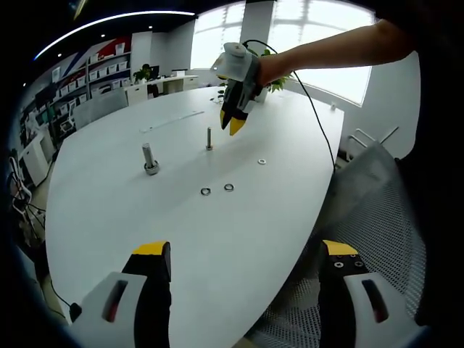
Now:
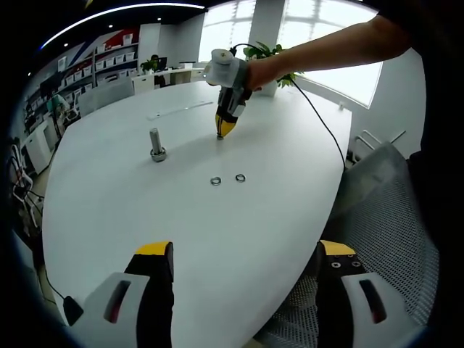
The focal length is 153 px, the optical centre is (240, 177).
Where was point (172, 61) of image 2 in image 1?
[164, 70]
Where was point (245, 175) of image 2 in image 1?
[233, 184]
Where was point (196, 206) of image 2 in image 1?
[188, 216]
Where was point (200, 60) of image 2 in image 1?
[192, 67]
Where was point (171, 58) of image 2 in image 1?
[163, 66]
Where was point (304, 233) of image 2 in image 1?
[292, 238]
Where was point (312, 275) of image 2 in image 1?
[302, 278]
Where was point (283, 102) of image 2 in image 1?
[275, 107]
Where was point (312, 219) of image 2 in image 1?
[301, 224]
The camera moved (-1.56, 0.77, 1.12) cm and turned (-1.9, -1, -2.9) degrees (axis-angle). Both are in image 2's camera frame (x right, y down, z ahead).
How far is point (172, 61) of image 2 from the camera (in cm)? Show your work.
In image 1: (164, 70)
Lens distortion: too large to triangulate
Depth ≈ 323.7 cm
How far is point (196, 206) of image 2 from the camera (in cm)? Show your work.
In image 1: (188, 216)
Lens distortion: small
Corrected for the turn = (188, 216) rotated by (1.9, 1, 2.9) degrees = (190, 208)
Disparity in x = 190 − 196 = -6 px, too small to triangulate
Depth ≈ 22.2 cm
